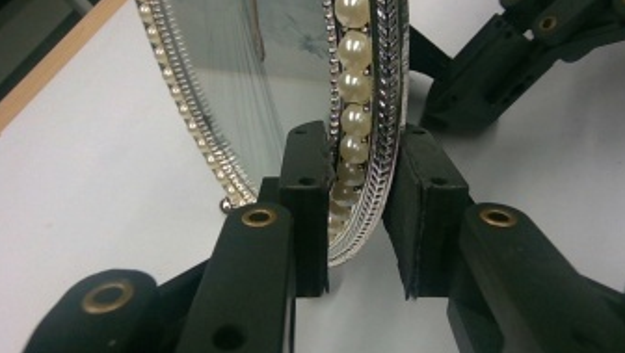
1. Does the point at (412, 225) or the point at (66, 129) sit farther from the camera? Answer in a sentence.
The point at (66, 129) is the more distant one.
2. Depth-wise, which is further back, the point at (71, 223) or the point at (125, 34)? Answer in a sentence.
The farther one is the point at (125, 34).
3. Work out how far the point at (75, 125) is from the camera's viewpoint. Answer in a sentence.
The point at (75, 125) sits about 29.4 cm away.
